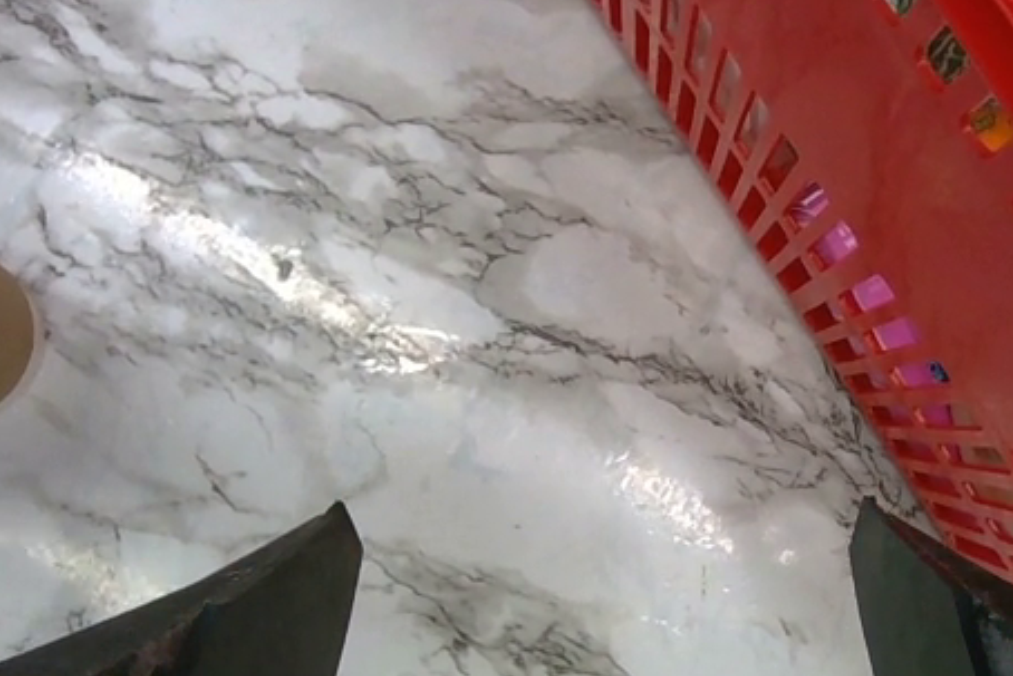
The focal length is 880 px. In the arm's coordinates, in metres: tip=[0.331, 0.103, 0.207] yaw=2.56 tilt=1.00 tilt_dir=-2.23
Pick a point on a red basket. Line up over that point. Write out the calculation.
Red basket: pixel (1000, 313)
Going straight down, the gripper lands at: (566, 534)
Error right in the picture ≈ 0.093 m
Error up in the picture ≈ 0.048 m
Picture right, in the arm's axes = (cos(yaw), sin(yaw)) = (cos(2.56), sin(2.56)) = (-0.836, 0.549)
Picture up, in the arm's axes = (-sin(yaw), cos(yaw)) = (-0.549, -0.836)
Move = error right × picture right + error up × picture up = 0.093 × (-0.836, 0.549) + 0.048 × (-0.549, -0.836) = (-0.104, 0.011) m
New position = tip + move = (0.331, 0.103) + (-0.104, 0.011) = (0.227, 0.114) m
Length of the move = √((-0.104)² + 0.011²) = 0.105 m
Lined up before the move (within 0.02 m)? 0.105 ≥ 0.02, so no
